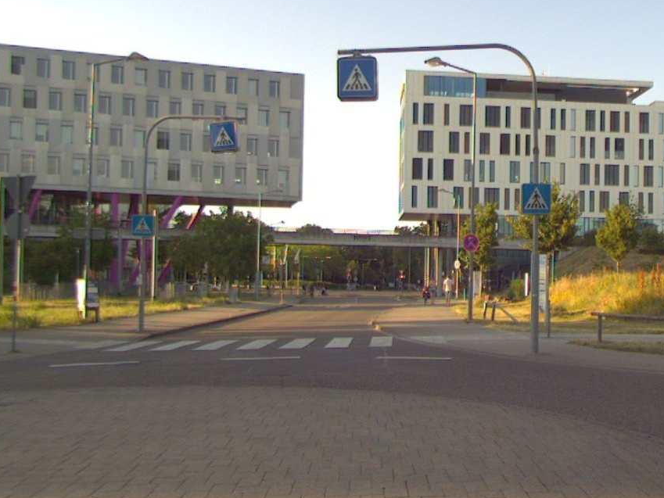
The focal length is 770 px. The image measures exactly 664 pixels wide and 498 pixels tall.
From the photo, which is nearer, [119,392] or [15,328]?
[119,392]

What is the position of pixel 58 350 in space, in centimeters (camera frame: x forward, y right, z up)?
(1709, -561, -205)

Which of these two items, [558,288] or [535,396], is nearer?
[535,396]

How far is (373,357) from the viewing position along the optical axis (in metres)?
13.9

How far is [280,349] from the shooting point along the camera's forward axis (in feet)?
50.9

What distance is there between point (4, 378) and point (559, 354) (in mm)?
8994

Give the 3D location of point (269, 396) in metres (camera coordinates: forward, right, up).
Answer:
(9.64, -0.73, -1.74)

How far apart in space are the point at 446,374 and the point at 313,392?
7.97ft

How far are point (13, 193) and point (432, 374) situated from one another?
35.7 ft

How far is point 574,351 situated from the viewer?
46.2ft

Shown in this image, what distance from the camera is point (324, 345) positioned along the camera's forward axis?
637 inches

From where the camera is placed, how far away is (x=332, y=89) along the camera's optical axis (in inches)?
624

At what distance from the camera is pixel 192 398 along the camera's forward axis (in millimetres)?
9654

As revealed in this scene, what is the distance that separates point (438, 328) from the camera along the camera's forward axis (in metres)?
20.1

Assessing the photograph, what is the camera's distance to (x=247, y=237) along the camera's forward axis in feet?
229

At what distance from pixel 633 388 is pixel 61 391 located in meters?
7.32

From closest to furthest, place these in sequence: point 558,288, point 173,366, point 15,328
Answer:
point 173,366, point 15,328, point 558,288

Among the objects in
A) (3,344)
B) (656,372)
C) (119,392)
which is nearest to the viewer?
(119,392)

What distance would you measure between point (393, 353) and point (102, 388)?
18.5 feet

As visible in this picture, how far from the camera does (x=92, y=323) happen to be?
24.0 meters

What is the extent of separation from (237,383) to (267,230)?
61.1m

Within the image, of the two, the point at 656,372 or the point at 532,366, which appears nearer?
the point at 656,372

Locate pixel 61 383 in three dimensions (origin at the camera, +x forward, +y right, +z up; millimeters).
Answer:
(11124, -3615, -1770)
